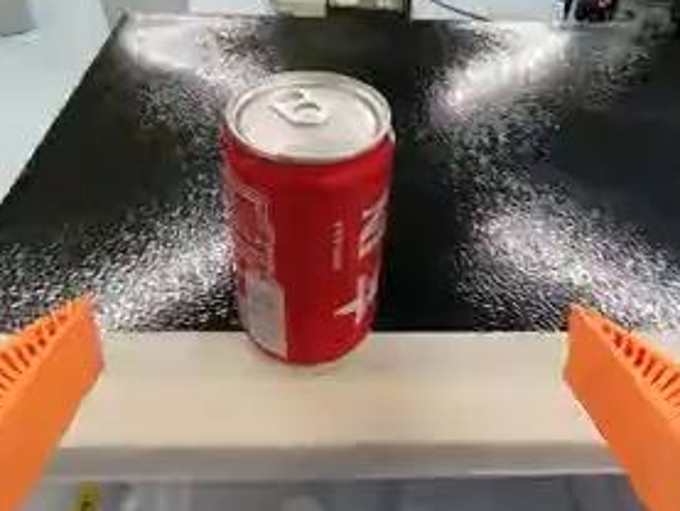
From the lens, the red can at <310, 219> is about 0.21 m away.
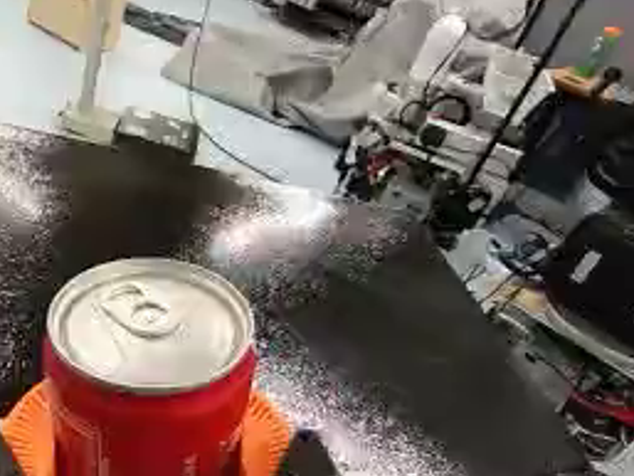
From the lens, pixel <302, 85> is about 3.74 m away.
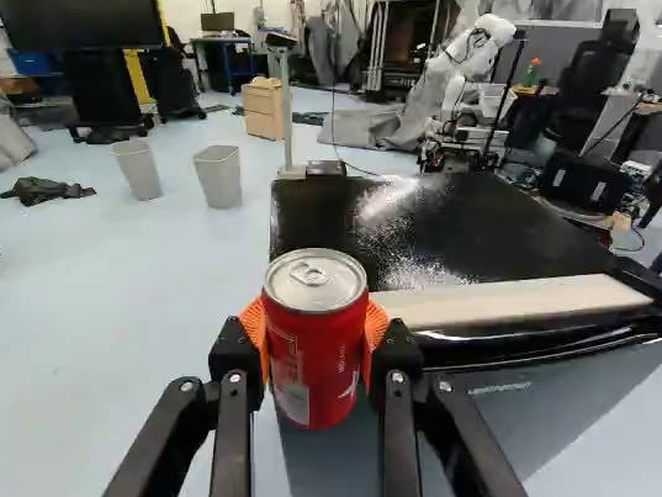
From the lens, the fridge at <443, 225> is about 0.47 m away.
